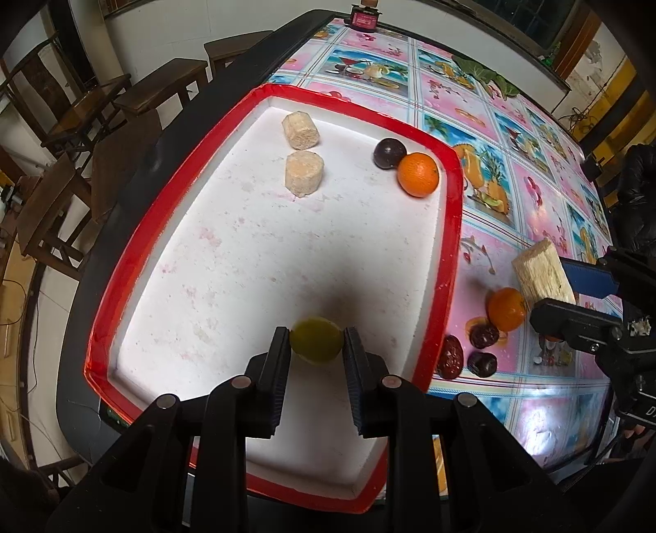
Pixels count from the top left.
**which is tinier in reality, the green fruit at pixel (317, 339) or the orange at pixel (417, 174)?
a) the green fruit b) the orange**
a

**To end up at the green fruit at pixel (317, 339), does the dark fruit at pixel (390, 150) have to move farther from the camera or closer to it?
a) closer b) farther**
a

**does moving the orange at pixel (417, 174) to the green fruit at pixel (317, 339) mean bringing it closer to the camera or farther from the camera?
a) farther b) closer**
b

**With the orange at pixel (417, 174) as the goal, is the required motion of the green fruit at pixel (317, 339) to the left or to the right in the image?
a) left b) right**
b

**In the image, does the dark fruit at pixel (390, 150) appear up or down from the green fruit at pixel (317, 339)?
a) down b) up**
b

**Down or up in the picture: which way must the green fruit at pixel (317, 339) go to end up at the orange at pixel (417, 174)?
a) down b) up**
b

